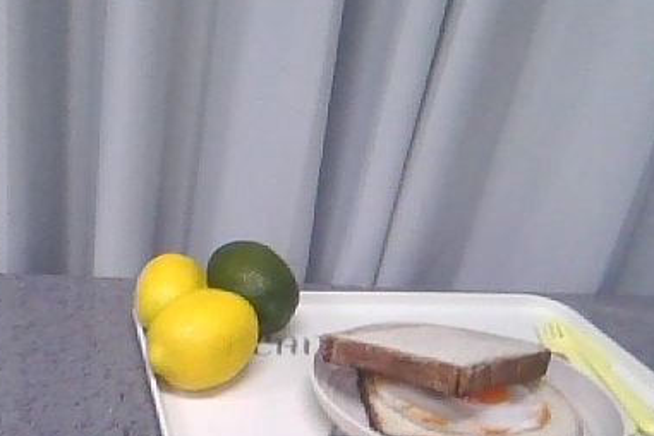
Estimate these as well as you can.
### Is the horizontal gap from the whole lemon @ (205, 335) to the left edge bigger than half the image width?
No.

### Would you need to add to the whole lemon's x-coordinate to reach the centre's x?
Yes.

